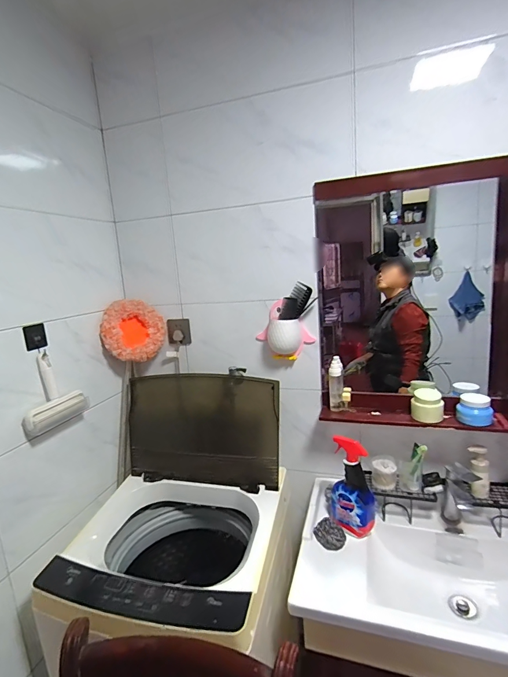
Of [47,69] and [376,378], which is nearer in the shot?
[47,69]

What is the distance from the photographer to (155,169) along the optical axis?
118.3cm

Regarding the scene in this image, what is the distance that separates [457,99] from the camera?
42.88 inches

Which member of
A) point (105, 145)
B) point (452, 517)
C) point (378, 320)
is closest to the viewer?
point (452, 517)

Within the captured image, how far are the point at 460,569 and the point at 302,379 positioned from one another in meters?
0.689

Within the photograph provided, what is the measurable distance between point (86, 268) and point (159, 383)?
0.469 meters

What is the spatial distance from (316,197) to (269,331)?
1.433ft

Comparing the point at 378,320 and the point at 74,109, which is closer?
the point at 74,109

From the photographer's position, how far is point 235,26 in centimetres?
106.3

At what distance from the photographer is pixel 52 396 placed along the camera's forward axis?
39.57 inches

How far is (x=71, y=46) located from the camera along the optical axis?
1.076m

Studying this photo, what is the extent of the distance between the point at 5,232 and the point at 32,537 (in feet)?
2.669

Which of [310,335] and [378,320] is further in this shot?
[378,320]

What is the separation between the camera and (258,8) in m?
1.023

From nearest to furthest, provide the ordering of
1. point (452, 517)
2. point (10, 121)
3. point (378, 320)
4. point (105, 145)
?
point (10, 121), point (452, 517), point (105, 145), point (378, 320)

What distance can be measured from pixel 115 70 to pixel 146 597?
1.500 m

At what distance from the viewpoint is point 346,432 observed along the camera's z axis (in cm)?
119.6

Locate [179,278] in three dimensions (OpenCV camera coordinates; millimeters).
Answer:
(-262, -213, 1253)

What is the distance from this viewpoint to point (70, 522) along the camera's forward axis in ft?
3.582

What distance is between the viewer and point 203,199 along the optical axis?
3.858ft

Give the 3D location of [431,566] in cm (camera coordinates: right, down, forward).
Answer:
(51.3, 65.8, 102.6)

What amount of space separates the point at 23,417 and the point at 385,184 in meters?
1.173

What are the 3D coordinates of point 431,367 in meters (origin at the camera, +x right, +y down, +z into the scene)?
(1.000, 0.165, 2.006)
